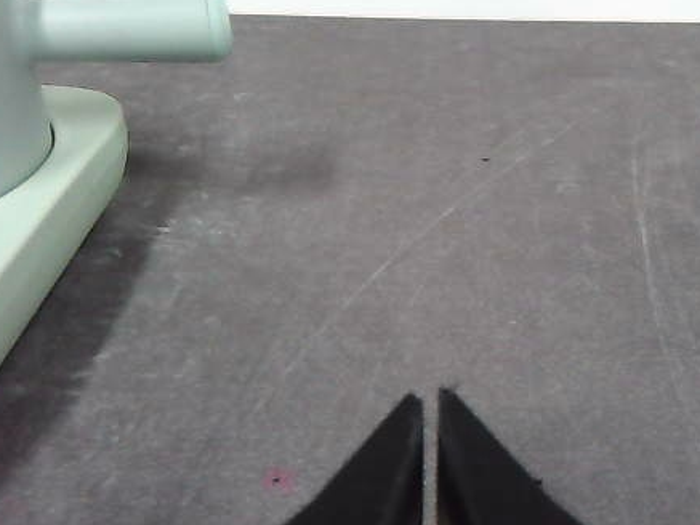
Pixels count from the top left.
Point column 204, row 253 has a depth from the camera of 36.8 centimeters.
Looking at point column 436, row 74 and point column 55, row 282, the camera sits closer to point column 55, row 282.
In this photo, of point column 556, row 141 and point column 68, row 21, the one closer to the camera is point column 68, row 21.
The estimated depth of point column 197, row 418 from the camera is 28.0 centimeters.
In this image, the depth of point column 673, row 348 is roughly 30.2 centimeters.
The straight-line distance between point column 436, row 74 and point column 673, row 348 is 33.4 centimeters.
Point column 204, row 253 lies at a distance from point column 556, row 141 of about 24.2 centimeters.
